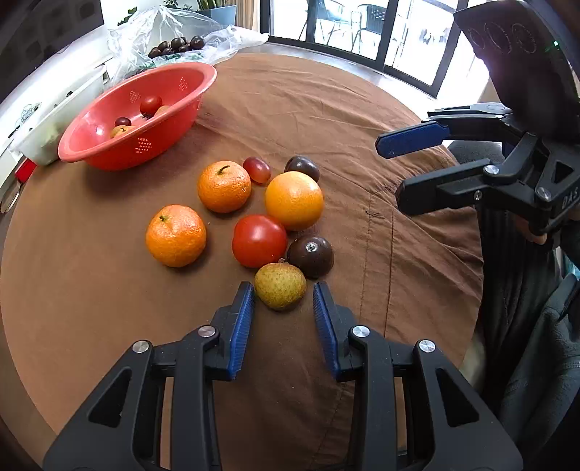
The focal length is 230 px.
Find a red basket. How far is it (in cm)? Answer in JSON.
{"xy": [182, 84], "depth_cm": 22.6}
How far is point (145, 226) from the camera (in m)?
0.156
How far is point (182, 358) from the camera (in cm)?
6.1
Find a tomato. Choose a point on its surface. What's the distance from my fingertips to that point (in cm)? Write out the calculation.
Where the fingertips would meet: pixel (283, 291), depth ≈ 13.1 cm
Tomato: pixel (258, 242), depth ≈ 12.5 cm
Ahead = object depth - fingertip depth = 12.5 - 13.1 = -0.6 cm
Right of the fingertips ≈ -1.4 cm
Down from the fingertips ≈ -2.9 cm
Straight-line distance = sqrt(ahead^2 + right^2 + down^2) = sqrt((-0.6)^2 + (-1.4)^2 + (-2.9)^2) = 3.3 cm
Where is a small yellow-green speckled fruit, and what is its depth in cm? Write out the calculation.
Position in the image: (278, 283)
Opposite edges: (262, 267), (297, 301)
Apparent size = sqrt((297 - 262)^2 + (301 - 267)^2) = 49 px
Physical size ≈ 2.7 cm
Distance from the camera = focal length * physical size / apparent size = 230 * 2.7 / 49 = 12.7 cm
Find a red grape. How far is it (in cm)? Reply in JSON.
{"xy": [258, 170], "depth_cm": 17.1}
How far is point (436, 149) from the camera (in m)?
0.214
